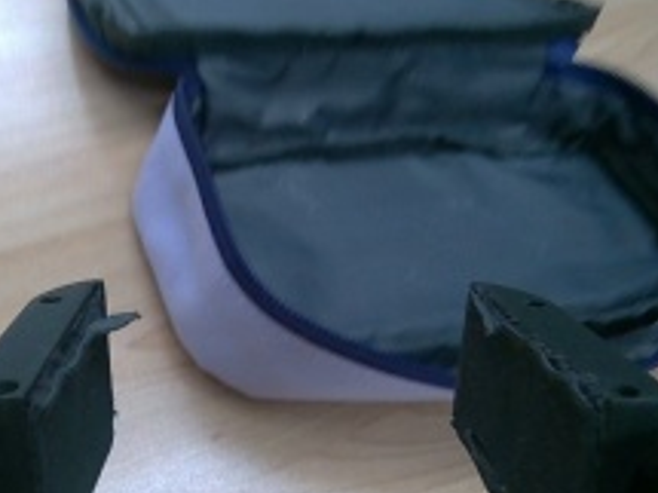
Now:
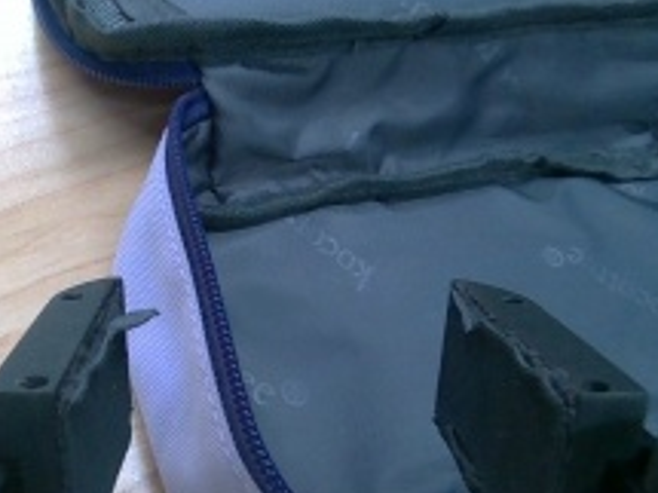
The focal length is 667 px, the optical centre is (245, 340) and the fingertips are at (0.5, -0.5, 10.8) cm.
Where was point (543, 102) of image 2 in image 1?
[443, 97]
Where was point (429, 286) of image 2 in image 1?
[361, 216]
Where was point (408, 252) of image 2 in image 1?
[345, 194]
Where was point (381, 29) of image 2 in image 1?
[319, 39]
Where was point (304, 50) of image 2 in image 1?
[267, 51]
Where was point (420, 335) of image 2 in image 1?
[357, 248]
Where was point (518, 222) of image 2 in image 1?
[427, 179]
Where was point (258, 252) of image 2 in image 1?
[236, 186]
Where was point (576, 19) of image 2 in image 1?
[461, 38]
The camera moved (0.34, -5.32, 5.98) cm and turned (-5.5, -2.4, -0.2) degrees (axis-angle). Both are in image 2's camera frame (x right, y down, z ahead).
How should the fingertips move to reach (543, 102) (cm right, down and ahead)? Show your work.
In image 1: (443, 97)
Lens distortion: small
Without the rotation = (443, 97) rotated by (5.5, 2.4, 0.2) degrees = (484, 18)
Disparity in y = 18 - 102 = -84 px
Pixels from centre = 18 - 340 = -322 px
Depth = (focal length * move down - pixels from centre * move ahead) / disparity = (667 * (-5.32) - (-322) * 5.98) / (-84) = (-3548.44 - (-1925.56)) / (-84) = -1622.88 / (-84) = 19.3 cm
Right of the camera = (x - centre x) * depth / focal length = (543 - 245) * 19.3 / 667 = 8.6 cm
Down from the camera = (y - centre y) * depth / focal length = (102 - 340) * 19.3 / 667 = -6.9 cm
Offset = (right, down, depth) - fingertips = (8.6, -6.9, 19.3) - (0.5, -0.5, 10.8) = (8.1, -6.4, 8.5) cm
Between the fingers? no
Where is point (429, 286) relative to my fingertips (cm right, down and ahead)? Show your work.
In image 1: (361, 216)
Lens distortion: small
Without the rotation = (361, 216) rotated by (5.5, 2.4, 0.2) degrees = (394, 147)
Disparity in y = 147 - 286 = -139 px
Pixels from centre = 147 - 340 = -193 px
Depth = (focal length * move down - pixels from centre * move ahead) / disparity = (667 * (-5.32) - (-193) * 5.98) / (-139) = (-3548.44 - (-1154.14)) / (-139) = -2394.3 / (-139) = 17.2 cm
Right of the camera = (x - centre x) * depth / focal length = (429 - 245) * 17.2 / 667 = 4.7 cm
Down from the camera = (y - centre y) * depth / focal length = (286 - 340) * 17.2 / 667 = -1.4 cm
Offset = (right, down, depth) - fingertips = (4.7, -1.4, 17.2) - (0.5, -0.5, 10.8) = (4.2, -0.9, 6.4) cm
Between the fingers? no
